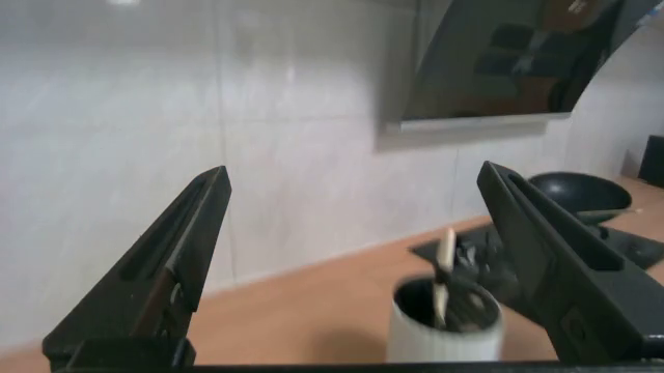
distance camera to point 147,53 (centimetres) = 65.3
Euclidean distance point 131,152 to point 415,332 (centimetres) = 62.7
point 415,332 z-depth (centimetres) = 42.8
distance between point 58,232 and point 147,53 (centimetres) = 39.2
